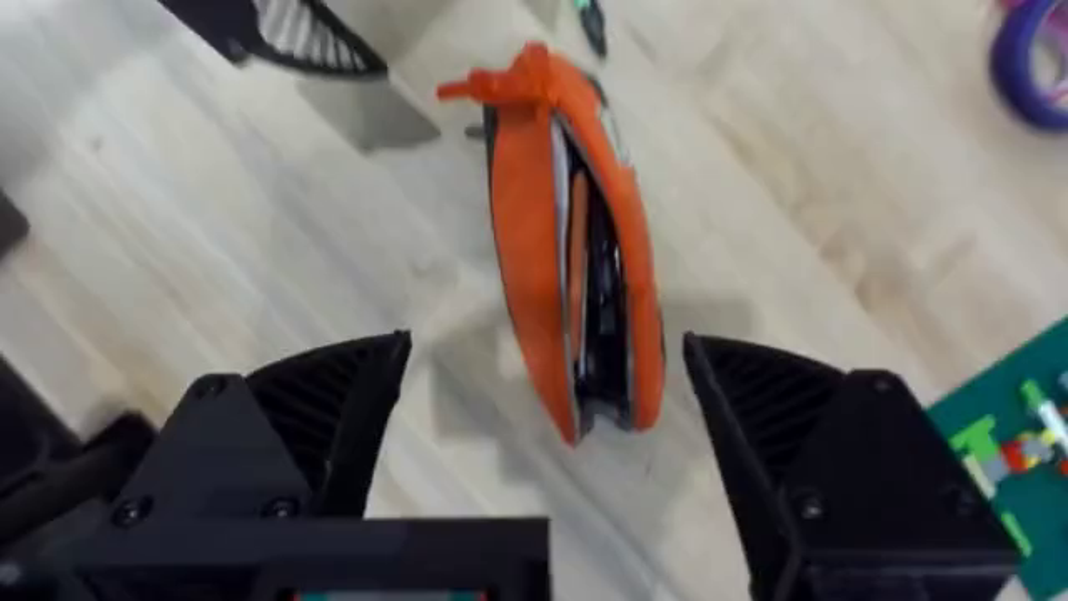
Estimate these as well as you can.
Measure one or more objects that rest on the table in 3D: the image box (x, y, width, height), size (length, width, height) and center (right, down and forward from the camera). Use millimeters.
1. orange pencil case: [439, 43, 225, 401], [210, 81, 100], [19, -29, 354] mm

